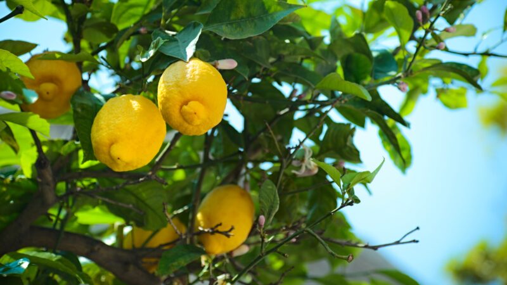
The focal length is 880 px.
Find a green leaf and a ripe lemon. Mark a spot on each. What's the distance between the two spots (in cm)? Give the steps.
Green leaf: at (85, 118), depth ≈ 93.2 cm
Ripe lemon: at (192, 96), depth ≈ 82.8 cm
Difference across the image ≈ 12.1 cm
Depth difference = 93.2 - 82.8 = 10.4 cm
Distance = sqrt(difference across the image^2 + depth difference^2) = sqrt(12.1^2 + 10.4^2) = 16.0 cm
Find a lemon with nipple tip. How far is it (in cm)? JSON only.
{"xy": [127, 132], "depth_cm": 84.4}
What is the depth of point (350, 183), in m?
0.905
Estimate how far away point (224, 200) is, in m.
1.066
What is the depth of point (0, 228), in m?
1.103
